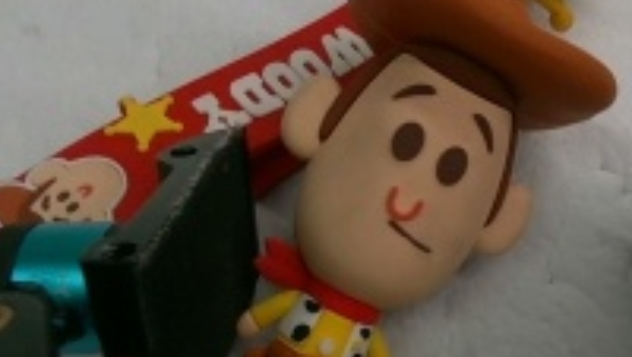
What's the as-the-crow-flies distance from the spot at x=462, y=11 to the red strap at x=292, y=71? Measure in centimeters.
3.5
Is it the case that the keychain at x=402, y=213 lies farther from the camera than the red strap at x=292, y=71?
Nope.
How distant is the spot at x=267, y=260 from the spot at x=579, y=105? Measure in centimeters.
4.3
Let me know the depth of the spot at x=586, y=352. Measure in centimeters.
9.2
